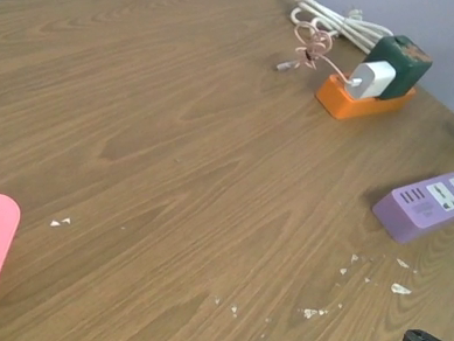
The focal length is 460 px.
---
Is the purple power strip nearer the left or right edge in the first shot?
right
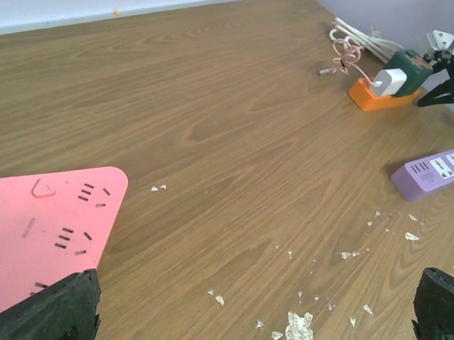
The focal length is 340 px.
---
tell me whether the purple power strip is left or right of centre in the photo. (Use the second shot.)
right
